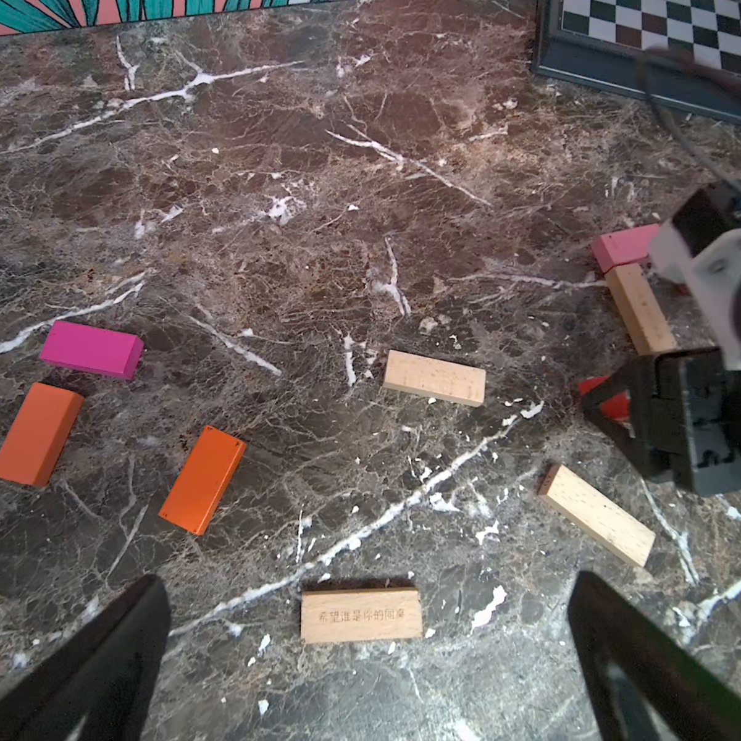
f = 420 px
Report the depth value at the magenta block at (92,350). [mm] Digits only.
295
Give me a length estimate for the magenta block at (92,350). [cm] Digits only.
6.5
